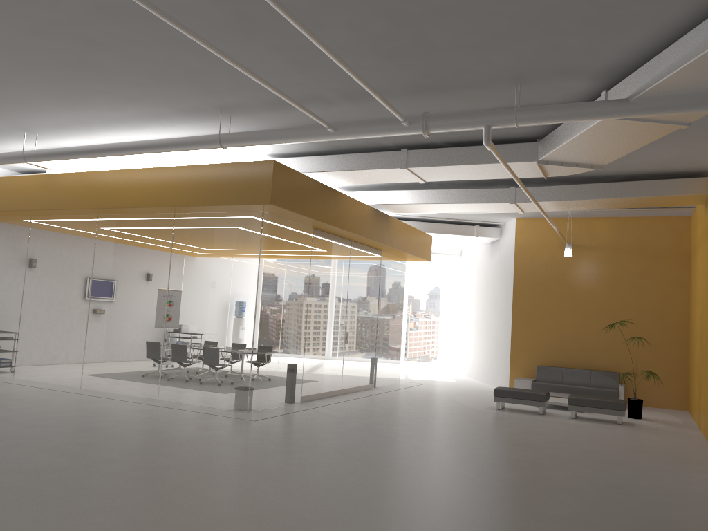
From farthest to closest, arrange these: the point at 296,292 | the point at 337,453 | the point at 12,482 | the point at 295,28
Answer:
the point at 296,292, the point at 337,453, the point at 295,28, the point at 12,482

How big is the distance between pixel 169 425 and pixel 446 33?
6.13 m

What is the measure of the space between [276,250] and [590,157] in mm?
5193

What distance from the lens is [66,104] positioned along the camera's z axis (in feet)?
29.8

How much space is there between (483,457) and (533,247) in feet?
30.0

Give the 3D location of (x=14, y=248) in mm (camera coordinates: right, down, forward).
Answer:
(-7004, -349, 12638)

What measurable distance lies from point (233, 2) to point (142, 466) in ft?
15.2

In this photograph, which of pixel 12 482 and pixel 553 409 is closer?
pixel 12 482

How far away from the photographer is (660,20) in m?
5.59

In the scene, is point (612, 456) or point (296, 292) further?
point (296, 292)

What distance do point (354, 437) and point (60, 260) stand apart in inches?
285

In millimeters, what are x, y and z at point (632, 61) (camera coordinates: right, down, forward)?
(2945, -2150, 6474)

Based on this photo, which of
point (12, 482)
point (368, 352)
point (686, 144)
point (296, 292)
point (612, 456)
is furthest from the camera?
point (368, 352)

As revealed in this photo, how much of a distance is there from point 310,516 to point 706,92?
5567 millimetres

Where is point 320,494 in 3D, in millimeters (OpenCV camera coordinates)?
(-306, 2093, 5598)

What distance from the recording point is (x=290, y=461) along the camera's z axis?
6.79m

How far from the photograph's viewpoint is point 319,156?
1068 centimetres

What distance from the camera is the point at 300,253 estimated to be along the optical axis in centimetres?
1126

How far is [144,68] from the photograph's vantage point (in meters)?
7.49

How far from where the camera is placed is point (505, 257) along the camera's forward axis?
16638mm

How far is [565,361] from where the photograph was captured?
1517 cm

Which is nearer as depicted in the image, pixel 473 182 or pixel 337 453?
pixel 337 453

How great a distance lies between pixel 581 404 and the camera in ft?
37.7
